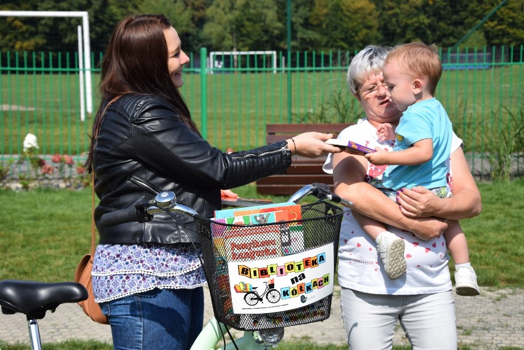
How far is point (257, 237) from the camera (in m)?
2.072
